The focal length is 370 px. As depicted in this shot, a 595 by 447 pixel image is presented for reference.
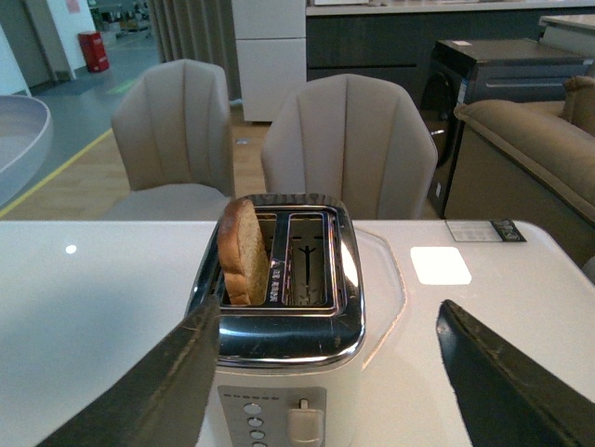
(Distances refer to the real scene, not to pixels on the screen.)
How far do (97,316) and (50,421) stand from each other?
16.4cm

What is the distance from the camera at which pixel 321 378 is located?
0.898ft

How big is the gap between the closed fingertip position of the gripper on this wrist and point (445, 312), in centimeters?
3.1

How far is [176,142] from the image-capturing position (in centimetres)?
145.6

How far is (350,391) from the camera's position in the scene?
0.990ft

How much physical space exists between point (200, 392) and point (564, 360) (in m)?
0.56

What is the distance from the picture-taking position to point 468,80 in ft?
5.60

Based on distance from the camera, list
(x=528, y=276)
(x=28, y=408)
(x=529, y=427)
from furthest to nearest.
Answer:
(x=528, y=276), (x=28, y=408), (x=529, y=427)

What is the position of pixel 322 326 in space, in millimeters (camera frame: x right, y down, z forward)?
(19, 76, 288)

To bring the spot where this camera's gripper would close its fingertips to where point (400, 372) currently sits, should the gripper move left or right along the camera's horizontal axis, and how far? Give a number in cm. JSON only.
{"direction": "right", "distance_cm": 12.3}

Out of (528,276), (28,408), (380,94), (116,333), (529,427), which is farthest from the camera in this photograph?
(380,94)

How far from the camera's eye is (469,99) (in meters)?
1.74

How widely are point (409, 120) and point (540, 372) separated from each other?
105.8 centimetres

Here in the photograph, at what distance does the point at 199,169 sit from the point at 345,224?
119.6 centimetres

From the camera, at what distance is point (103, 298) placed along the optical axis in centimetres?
59.3

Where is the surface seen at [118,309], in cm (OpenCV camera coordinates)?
(-27.9, 12.7, 57.3)

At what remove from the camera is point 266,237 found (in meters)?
0.44

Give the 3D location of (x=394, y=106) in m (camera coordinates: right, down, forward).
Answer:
(0.277, -0.346, 1.055)

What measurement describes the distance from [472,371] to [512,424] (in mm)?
13

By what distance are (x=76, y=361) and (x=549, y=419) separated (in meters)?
0.57

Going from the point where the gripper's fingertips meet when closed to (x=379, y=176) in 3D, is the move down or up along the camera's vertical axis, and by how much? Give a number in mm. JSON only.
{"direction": "up", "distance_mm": 179}

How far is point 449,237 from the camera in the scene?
71.3cm

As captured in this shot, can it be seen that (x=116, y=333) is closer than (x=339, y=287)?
No

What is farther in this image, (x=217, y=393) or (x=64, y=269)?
(x=64, y=269)

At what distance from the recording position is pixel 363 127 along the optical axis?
1.09m

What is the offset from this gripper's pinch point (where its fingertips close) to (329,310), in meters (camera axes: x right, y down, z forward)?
(0.018, 0.045, 0.202)

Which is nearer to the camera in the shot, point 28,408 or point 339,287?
point 339,287
